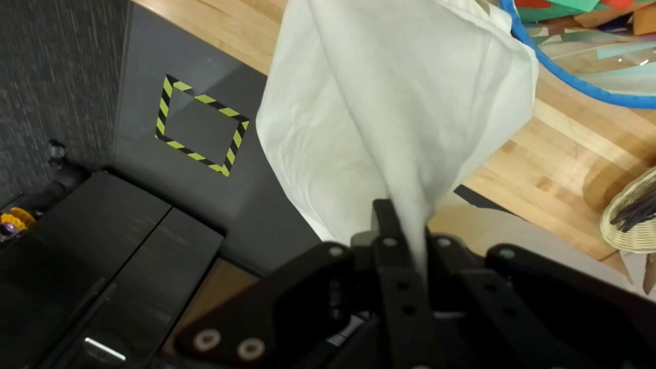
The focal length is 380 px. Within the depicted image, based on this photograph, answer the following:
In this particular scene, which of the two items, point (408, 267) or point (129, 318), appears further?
point (129, 318)

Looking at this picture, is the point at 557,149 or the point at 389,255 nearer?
the point at 389,255

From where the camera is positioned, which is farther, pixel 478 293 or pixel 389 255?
pixel 389 255

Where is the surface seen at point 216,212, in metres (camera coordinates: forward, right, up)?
(2.487, -0.740, -0.188)

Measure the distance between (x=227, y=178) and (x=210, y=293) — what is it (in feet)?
2.517

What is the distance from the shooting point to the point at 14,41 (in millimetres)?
2009

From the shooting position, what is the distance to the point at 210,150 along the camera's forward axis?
2168 millimetres

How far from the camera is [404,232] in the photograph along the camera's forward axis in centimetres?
14.0

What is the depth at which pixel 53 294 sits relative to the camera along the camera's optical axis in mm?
1844

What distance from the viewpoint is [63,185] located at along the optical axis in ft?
7.690

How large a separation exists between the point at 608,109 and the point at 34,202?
269.7 centimetres

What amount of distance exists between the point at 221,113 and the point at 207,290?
1156 mm

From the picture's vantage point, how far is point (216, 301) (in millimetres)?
2401

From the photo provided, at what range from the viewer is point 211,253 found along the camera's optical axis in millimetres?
2426

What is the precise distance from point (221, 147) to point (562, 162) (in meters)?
1.815

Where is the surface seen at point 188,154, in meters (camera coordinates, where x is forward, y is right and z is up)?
(2.230, -0.830, 0.179)

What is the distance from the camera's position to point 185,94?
1979 millimetres
